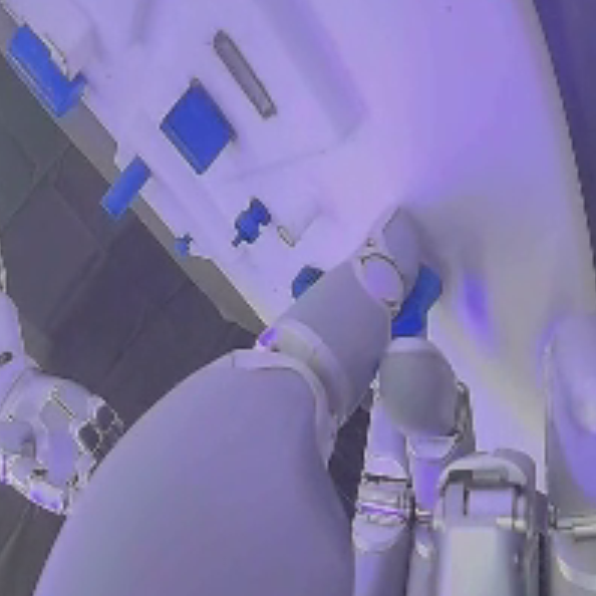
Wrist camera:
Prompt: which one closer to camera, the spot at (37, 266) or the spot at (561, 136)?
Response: When the spot at (37, 266) and the spot at (561, 136) are compared by distance to the camera, the closer is the spot at (561, 136).

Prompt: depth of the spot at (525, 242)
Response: In camera coordinates, the spot at (525, 242) has a depth of 9.1 cm.

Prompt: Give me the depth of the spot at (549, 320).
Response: The spot at (549, 320) appears at a camera distance of 10.0 cm.

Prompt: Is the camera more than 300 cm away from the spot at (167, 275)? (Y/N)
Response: N

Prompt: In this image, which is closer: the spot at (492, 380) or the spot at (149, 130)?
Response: Between the spot at (492, 380) and the spot at (149, 130), the one more in the foreground is the spot at (492, 380).

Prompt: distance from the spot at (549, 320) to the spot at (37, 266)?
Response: The segment joining the spot at (549, 320) and the spot at (37, 266) has a length of 116.3 cm.

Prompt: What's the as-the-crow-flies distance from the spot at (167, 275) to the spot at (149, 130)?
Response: From the spot at (167, 275) to the spot at (149, 130) it is 100.0 cm.

